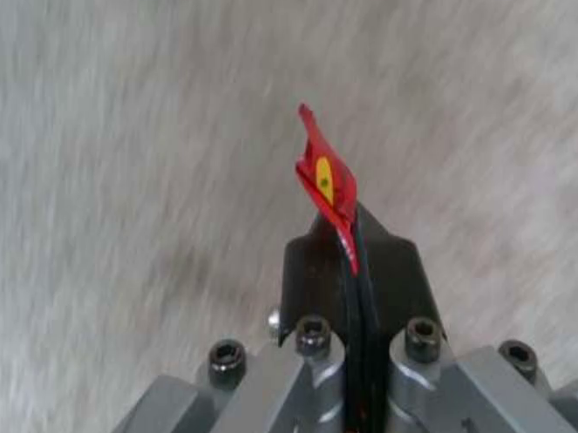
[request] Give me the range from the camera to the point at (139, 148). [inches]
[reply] approx. 6.6 inches
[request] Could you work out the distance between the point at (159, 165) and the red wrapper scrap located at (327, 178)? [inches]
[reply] approx. 2.8 inches
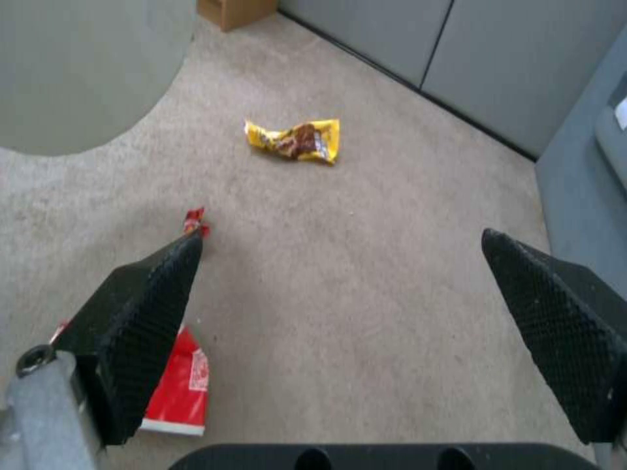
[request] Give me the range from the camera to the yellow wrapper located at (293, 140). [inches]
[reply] approx. 25.4 inches
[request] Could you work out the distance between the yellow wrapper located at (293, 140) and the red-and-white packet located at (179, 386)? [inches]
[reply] approx. 16.6 inches
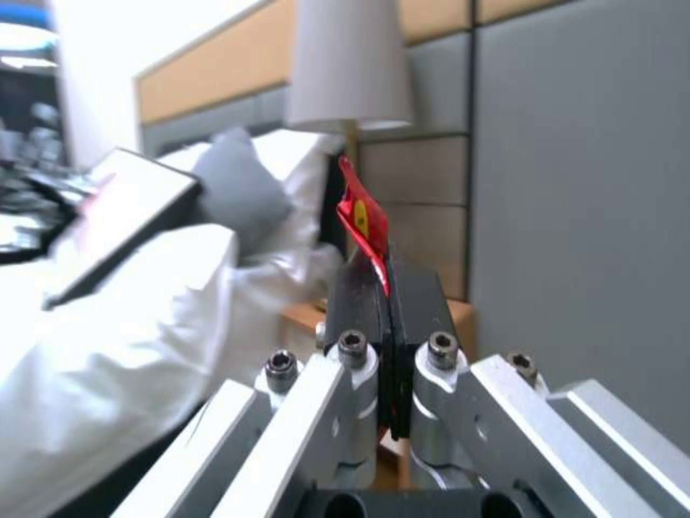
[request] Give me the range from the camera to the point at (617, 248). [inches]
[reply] approx. 24.5 inches
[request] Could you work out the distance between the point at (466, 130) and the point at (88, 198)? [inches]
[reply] approx. 47.8 inches
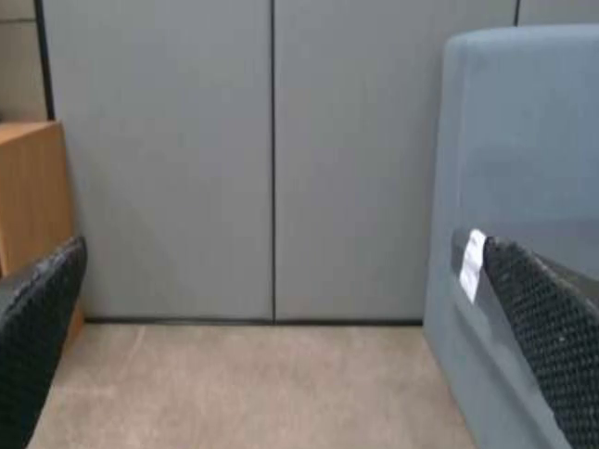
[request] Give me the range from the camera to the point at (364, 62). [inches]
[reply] approx. 42.2 inches
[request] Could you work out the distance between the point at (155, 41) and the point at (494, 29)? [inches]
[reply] approx. 29.2 inches
